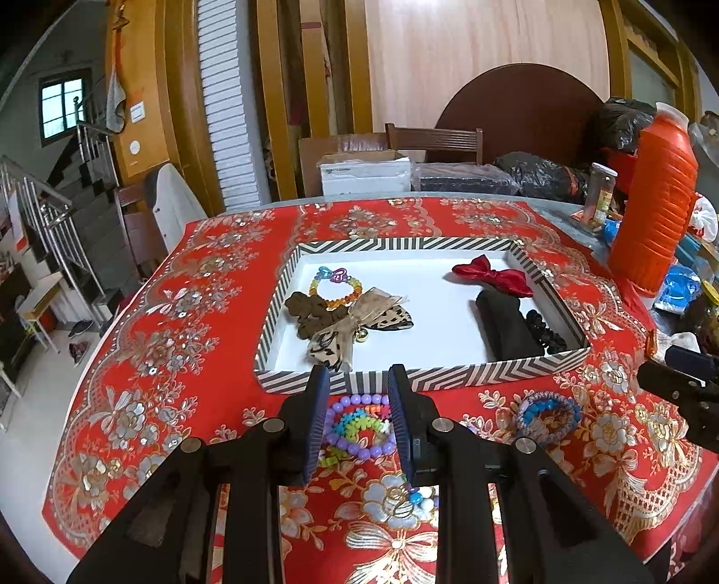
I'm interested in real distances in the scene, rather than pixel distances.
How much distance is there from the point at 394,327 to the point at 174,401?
0.25 m

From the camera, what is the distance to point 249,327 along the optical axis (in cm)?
31.3

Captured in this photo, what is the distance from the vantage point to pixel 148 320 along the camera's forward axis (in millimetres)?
333

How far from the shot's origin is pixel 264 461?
0.06m

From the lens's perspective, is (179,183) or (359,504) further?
(179,183)

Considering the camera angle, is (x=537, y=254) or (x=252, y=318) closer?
(x=252, y=318)

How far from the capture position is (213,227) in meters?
0.58

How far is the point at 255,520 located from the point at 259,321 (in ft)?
0.97

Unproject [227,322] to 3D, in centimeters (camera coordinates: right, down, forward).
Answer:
(-16.9, 2.6, 32.3)

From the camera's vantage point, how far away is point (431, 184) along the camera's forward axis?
0.70 m

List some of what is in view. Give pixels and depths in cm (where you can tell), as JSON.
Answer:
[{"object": "red bow", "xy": [492, 274], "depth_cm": 32.7}, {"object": "brown scrunchie", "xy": [310, 310], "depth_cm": 28.4}, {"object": "striped tray", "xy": [494, 373], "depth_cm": 21.5}, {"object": "leopard bow", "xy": [355, 324], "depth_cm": 26.9}, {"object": "star bracelet", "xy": [360, 427]}, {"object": "rainbow bead bracelet", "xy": [335, 288]}]

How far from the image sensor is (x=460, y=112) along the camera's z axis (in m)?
0.94

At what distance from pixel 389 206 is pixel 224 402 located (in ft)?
1.67

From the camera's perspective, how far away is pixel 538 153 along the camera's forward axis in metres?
0.98

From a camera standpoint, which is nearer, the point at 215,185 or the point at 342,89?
the point at 342,89

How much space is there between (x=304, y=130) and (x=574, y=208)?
1.10 metres

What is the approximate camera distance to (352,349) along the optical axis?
0.26 m

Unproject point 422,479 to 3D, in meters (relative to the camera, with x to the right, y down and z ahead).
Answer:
(0.017, 0.049, 0.063)
